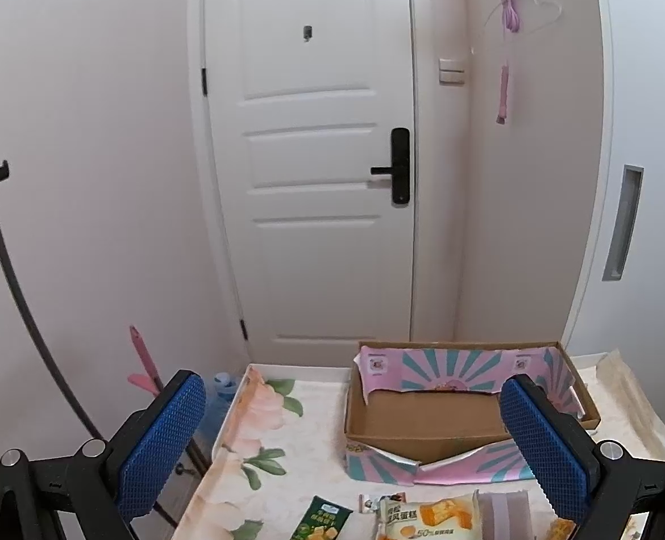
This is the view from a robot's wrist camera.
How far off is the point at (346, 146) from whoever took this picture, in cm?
Along the camera's viewing axis, the point at (346, 146) is 116.2 centimeters out.

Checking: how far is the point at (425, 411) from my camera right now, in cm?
Measured from the camera, the point at (425, 411) is 48.0 centimeters away.

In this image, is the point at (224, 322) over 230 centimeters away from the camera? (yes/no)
No.

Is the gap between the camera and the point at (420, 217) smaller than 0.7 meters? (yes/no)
No.

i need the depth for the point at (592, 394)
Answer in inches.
The estimated depth of the point at (592, 394) from the camera is 17.6 inches.

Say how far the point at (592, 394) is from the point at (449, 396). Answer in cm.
Going straight from the point at (592, 394) to the point at (449, 396) covers 26.4 centimeters.

